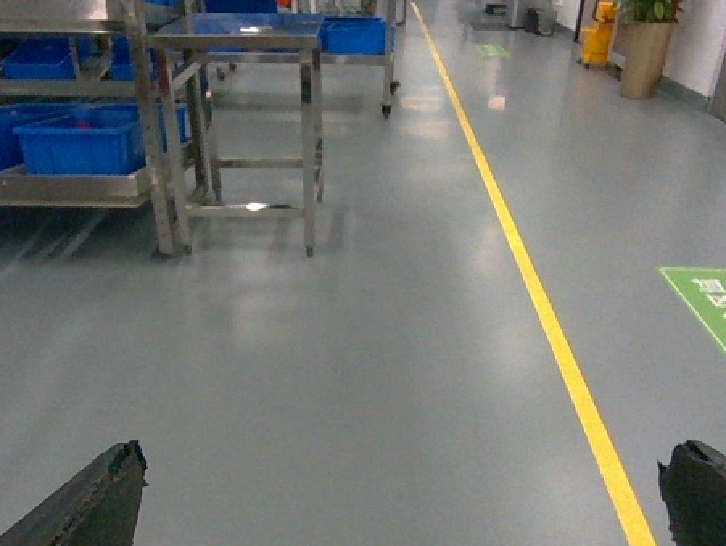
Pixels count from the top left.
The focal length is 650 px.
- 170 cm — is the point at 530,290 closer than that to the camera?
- no
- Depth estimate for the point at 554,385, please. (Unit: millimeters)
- About 1747 mm from the camera.
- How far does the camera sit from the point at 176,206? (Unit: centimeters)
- The camera is 234.4 cm from the point at 176,206.
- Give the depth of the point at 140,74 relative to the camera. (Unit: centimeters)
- About 206.9 cm.
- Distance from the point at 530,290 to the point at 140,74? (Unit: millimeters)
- I'd say 1459 mm.
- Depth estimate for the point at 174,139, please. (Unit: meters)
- Around 2.233 m.
